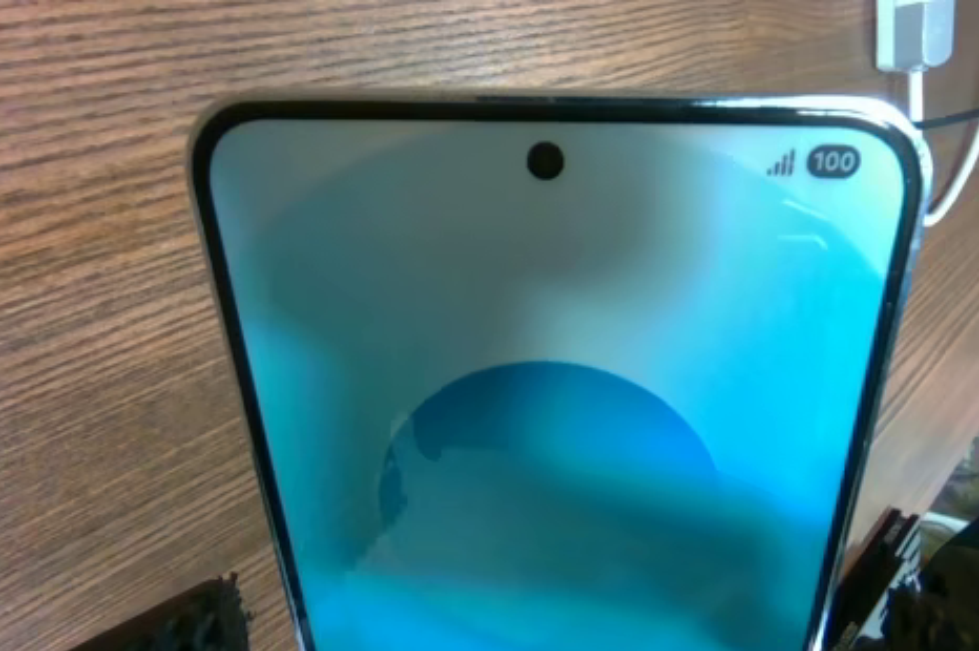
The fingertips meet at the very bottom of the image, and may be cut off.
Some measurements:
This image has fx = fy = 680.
Q: Say how the jaws should travel, in their own frame, to arrive at the white adapter at column 923, row 45. (in cm) Format: JSON Use signs: + is right and up and forward.
A: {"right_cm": 17.7, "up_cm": 7.4, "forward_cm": 31.5}
Q: Vertically, in the gripper's view, how far is the phone at column 559, row 290 from the jaws' center line in cm? Format: JSON Use signs: + is up.
A: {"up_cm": 4.9}
